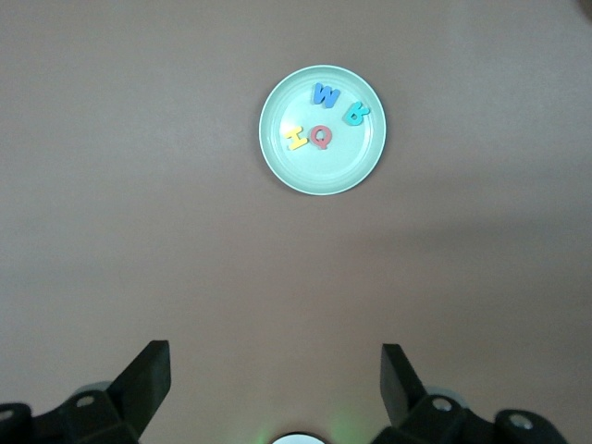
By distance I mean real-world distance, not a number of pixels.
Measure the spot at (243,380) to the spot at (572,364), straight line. 61.2 cm
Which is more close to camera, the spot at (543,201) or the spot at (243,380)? The spot at (543,201)
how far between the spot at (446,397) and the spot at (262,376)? 63.3 cm
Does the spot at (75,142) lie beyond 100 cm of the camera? No
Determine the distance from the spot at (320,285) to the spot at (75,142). 48.9 cm
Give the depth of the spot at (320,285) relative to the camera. 64.2 cm
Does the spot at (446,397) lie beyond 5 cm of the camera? Yes
